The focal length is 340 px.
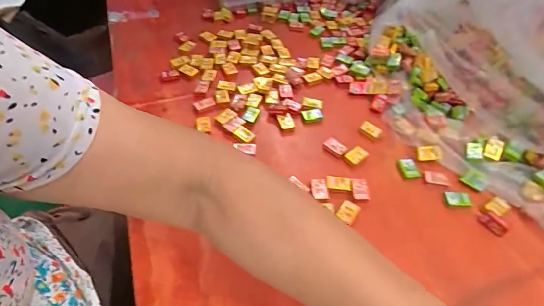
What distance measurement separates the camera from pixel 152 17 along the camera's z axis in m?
0.576

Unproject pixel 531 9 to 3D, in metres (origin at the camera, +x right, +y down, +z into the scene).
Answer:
(0.323, -0.179, 0.425)

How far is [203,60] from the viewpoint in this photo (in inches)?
19.38

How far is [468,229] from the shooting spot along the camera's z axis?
0.353m

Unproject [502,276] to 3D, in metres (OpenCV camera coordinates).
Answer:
(0.217, 0.116, 0.320)

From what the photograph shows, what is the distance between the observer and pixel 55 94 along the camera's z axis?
0.165m

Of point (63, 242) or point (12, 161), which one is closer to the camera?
point (12, 161)

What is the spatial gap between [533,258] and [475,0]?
0.338 metres

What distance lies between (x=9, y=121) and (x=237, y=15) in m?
0.486

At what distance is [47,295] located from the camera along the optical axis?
32.4 cm

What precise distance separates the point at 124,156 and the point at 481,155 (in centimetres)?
37.4

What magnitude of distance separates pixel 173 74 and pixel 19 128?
0.334m

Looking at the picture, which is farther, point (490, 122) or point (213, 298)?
point (490, 122)

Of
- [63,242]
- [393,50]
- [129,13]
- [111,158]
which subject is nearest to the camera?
[111,158]

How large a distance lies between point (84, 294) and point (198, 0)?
483 mm

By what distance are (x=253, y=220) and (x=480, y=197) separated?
0.284 meters

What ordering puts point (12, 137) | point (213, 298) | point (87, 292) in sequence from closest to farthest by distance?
point (12, 137) → point (213, 298) → point (87, 292)

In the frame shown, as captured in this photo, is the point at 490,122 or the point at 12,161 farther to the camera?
the point at 490,122

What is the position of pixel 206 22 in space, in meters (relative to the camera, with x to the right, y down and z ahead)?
(-0.109, -0.215, 0.563)

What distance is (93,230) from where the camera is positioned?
399 mm

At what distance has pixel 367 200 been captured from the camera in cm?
36.5

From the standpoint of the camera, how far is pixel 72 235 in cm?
39.5

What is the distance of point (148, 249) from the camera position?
0.324 metres
